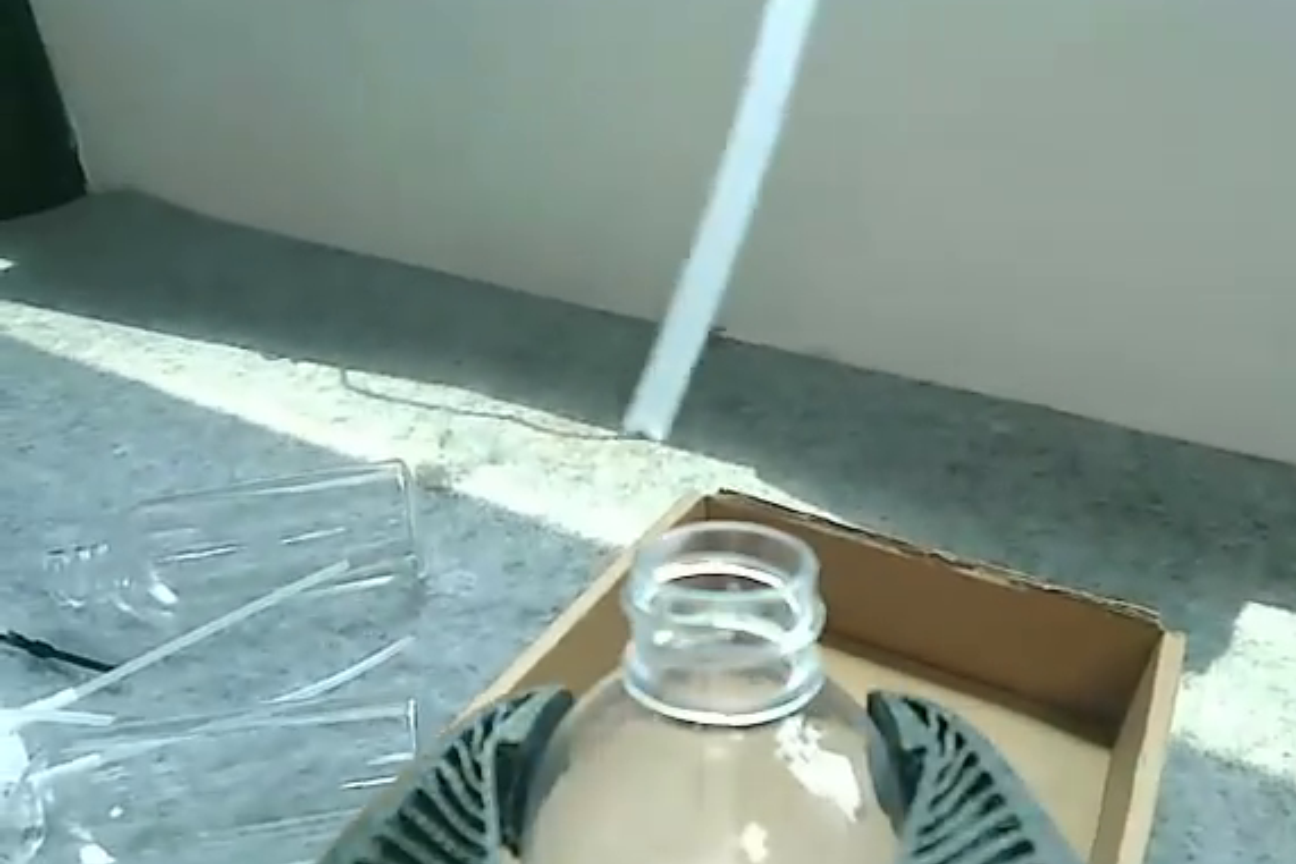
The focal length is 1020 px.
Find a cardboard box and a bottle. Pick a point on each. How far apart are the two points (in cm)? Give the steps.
Cardboard box: at (1067, 676), depth ≈ 30.1 cm
Bottle: at (709, 853), depth ≈ 9.5 cm
Difference in the image plane ≈ 9.8 cm
Depth difference = 30.1 − 9.5 = 20.6 cm
Straight-line distance = √(difference in the image plane² + depth difference²) = √(9.8² + 20.6²) = 22.8 cm
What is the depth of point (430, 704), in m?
0.31
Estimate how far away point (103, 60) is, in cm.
61.0
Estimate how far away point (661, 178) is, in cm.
49.5
